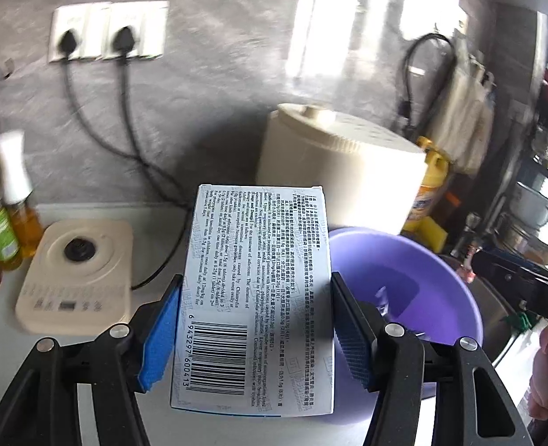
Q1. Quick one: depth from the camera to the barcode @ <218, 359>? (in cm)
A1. Around 9.1 cm.

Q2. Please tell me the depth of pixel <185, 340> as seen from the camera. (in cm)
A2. Around 9.4 cm.

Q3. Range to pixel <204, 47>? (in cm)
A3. Around 32.7 cm.

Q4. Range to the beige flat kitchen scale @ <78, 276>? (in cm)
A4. Around 29.9 cm.

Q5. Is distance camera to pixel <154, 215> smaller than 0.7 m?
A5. Yes.

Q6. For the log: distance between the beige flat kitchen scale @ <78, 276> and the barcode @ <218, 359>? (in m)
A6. Around 0.326 m.

